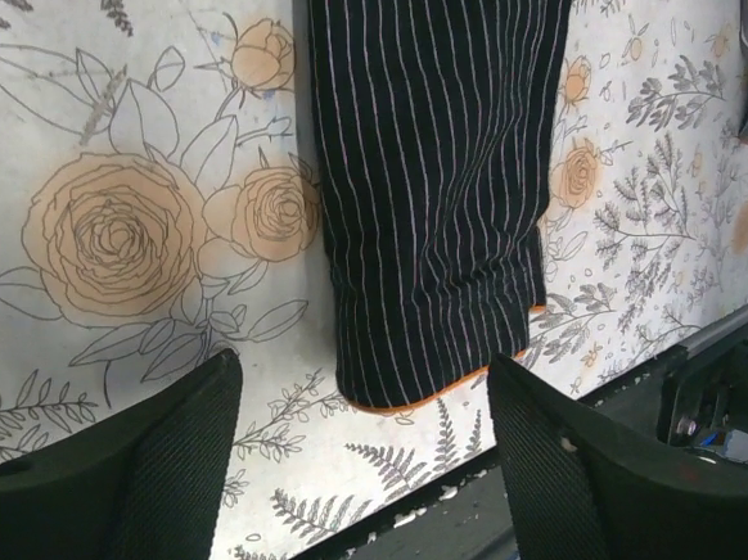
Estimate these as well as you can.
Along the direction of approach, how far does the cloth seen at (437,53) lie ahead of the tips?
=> 62mm
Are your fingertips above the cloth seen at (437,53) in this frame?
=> no
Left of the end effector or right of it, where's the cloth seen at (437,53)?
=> right
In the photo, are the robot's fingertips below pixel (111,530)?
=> no
